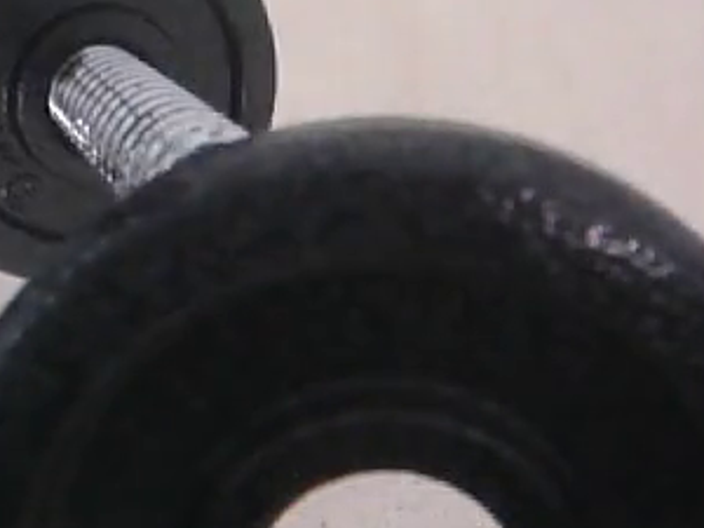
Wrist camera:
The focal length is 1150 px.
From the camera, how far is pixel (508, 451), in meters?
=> Its depth is about 0.109 m.
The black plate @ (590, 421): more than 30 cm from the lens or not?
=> No.
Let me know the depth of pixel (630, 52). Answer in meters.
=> Approximately 0.577 m.
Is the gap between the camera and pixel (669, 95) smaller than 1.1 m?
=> Yes.
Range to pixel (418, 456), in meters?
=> 0.110 m.
